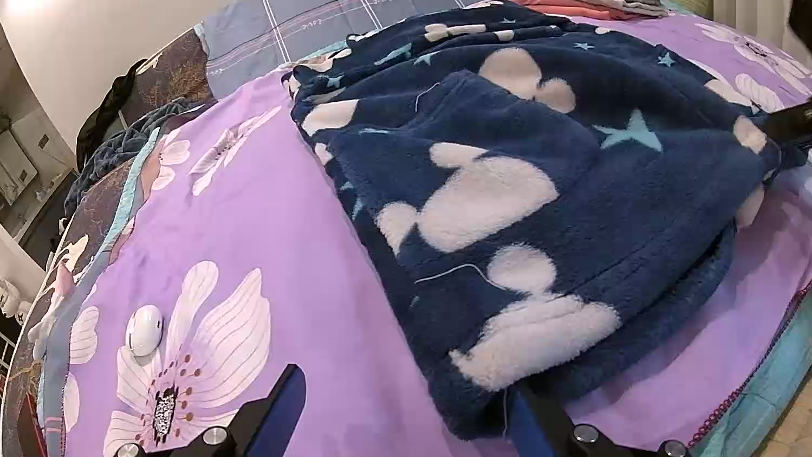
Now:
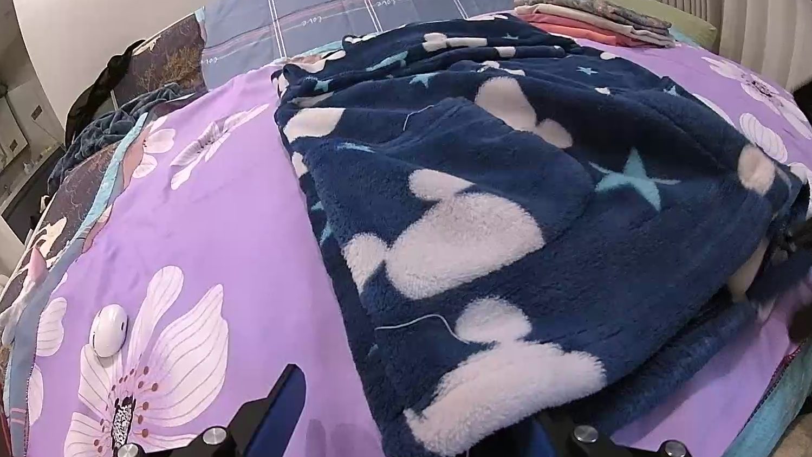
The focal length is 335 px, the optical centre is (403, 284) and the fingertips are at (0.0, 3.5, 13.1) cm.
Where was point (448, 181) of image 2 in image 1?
[466, 150]
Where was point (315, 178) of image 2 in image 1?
[341, 161]
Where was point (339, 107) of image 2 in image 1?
[353, 99]
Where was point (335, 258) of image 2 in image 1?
[369, 228]
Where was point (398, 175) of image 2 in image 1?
[419, 149]
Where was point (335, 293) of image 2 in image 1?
[370, 260]
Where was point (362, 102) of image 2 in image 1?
[373, 91]
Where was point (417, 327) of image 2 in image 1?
[453, 275]
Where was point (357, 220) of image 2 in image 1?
[387, 191]
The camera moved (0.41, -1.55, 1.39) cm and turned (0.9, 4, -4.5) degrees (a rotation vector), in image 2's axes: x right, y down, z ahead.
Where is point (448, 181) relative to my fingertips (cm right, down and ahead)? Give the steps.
Match in image 1: (466, 150)
Lens distortion: too large to triangulate
Depth by eye ≈ 15.2 cm
Right of the camera ≈ 2.1 cm
Down from the camera ≈ -4.9 cm
Offset = (right, down, depth) − fingertips = (2.1, -4.9, 15.2) − (0.0, 3.5, 13.1) = (2.1, -8.4, 2.1) cm
Between the fingers? no
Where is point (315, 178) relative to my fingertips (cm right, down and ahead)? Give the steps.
Match in image 1: (341, 161)
Lens distortion: too large to triangulate
Depth by eye ≈ 18.7 cm
Right of the camera ≈ -5.2 cm
Down from the camera ≈ -6.3 cm
Offset = (right, down, depth) − fingertips = (-5.2, -6.3, 18.7) − (0.0, 3.5, 13.1) = (-5.2, -9.8, 5.6) cm
Between the fingers? no
